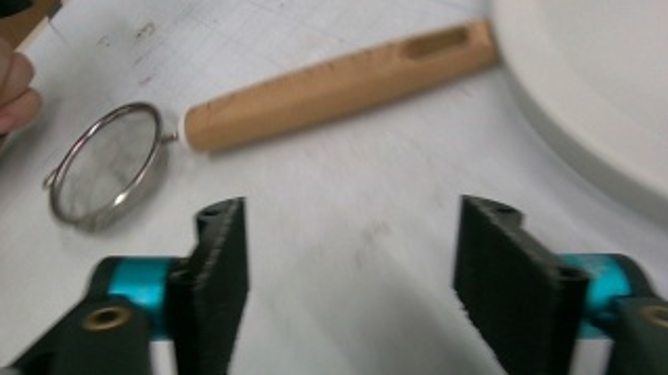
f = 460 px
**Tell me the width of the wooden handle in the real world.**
18 millimetres

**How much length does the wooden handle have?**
117 millimetres

